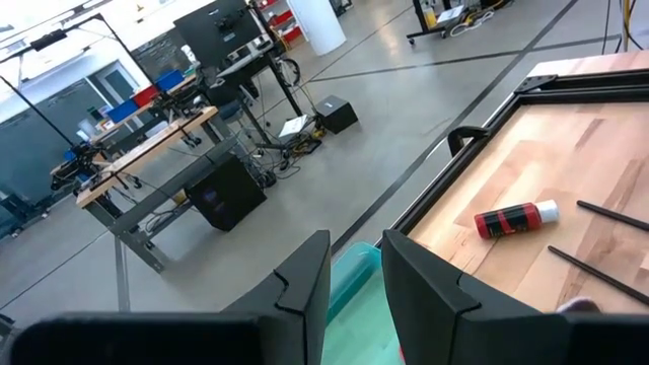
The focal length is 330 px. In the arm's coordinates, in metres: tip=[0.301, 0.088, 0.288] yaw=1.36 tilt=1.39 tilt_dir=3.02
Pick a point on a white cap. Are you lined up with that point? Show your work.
White cap: pixel (549, 208)
Spot straight below the gripper: below the picture
Gap right in the picture ≈ 0.170 m
Gap up in the picture ≈ 0.259 m
Picture right, in the arm's axes = (cos(yaw), sin(yaw)) = (cos(1.36), sin(1.36)) = (0.209, 0.978)
Picture up, in the arm's axes = (-sin(yaw), cos(yaw)) = (-0.978, 0.209)
Move = gap right × picture right + gap up × picture up = 0.170 × (0.209, 0.978) + 0.259 × (-0.978, 0.209) = (-0.218, 0.220) m
Target = tip + move = (0.301, 0.088) + (-0.218, 0.220) = (0.083, 0.308) m
Distance to move = √((-0.218)² + 0.220²) = 0.310 m
Lined up (within 0.02 m)? 0.310 ≥ 0.02, so no
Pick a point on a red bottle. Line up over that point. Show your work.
Red bottle: pixel (523, 217)
Spot straight below the gripper: below the picture
Gap right in the picture ≈ 0.138 m
Gap up in the picture ≈ 0.259 m
Picture right, in the arm's axes = (cos(yaw), sin(yaw)) = (cos(1.36), sin(1.36)) = (0.209, 0.978)
Picture up, in the arm's axes = (-sin(yaw), cos(yaw)) = (-0.978, 0.209)
Move = gap right × picture right + gap up × picture up = 0.138 × (0.209, 0.978) + 0.259 × (-0.978, 0.209) = (-0.224, 0.189) m
Target = tip + move = (0.301, 0.088) + (-0.224, 0.189) = (0.077, 0.277) m
Distance to move = √((-0.224)² + 0.189²) = 0.293 m
Already lined up (within 0.02 m)? 0.293 ≥ 0.02, so no
